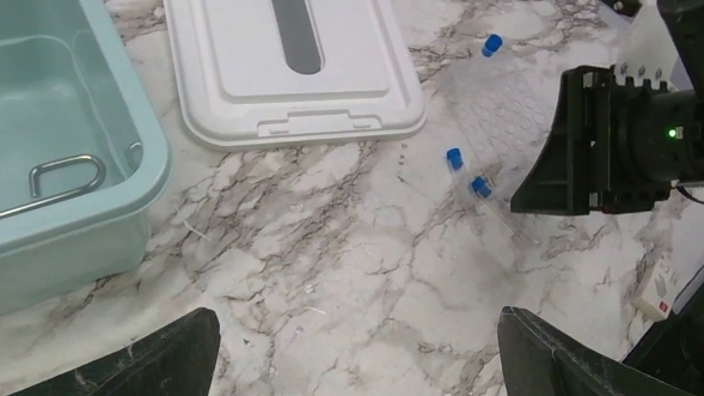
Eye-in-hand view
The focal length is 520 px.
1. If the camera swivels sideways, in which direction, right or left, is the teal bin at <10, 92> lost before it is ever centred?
right
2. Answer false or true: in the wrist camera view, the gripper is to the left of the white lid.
false
